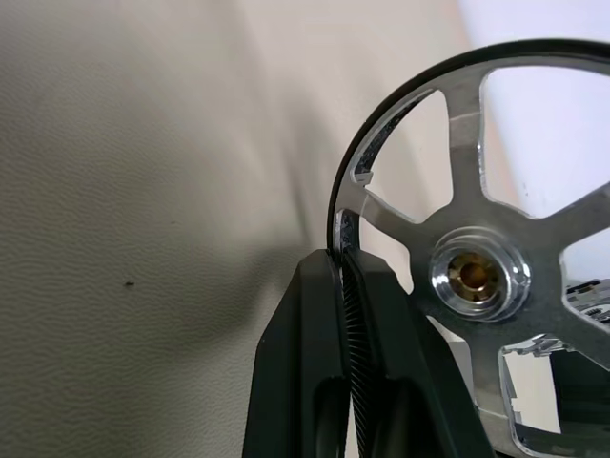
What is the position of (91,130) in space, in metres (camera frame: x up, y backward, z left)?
(0.020, -0.073, 0.043)

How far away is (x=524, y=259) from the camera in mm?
70

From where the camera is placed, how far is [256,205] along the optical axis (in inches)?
4.09

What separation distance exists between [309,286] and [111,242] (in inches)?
1.58

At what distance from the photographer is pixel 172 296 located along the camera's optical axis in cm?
8.0

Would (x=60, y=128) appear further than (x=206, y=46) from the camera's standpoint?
No

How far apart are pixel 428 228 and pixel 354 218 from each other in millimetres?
24

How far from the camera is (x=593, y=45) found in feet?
0.198

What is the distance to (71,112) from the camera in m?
0.071

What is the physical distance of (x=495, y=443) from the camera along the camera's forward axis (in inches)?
3.16

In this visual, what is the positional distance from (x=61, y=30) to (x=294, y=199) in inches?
2.81

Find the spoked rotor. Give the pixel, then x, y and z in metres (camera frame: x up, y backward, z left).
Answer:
(477, 272), at (-0.009, -0.076, -0.035)

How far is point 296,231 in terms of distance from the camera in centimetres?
11.6

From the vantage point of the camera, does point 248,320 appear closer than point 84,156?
No

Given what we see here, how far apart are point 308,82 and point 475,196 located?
0.090 m

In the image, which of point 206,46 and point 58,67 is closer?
point 58,67

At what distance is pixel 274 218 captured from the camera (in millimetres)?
109

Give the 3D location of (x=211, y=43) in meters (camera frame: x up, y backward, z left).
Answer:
(0.053, -0.104, 0.027)
